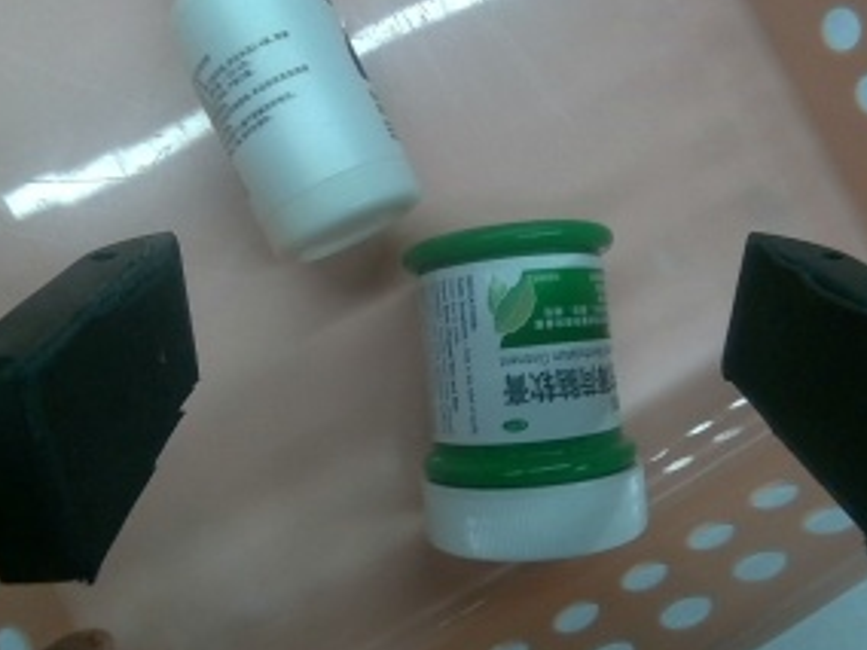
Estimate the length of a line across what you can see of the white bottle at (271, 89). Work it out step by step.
True size ≈ 2.9 cm
Edges: (211, 119), (351, 51)
Size in the image = √((351 − 211)² + (119 − 51)²) = 156 px
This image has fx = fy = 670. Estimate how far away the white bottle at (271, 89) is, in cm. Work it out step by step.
Depth = focal length × true size ÷ size in the image = 670 × 2.9 ÷ 156 = 12.5 cm
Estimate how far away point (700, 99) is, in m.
0.152
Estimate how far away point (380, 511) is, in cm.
14.2
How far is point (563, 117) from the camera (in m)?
0.149
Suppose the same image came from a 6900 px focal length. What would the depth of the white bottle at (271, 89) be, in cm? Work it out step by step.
Depth = focal length × true size ÷ size in the image = 6900 × 2.9 ÷ 156 = 128.3 cm
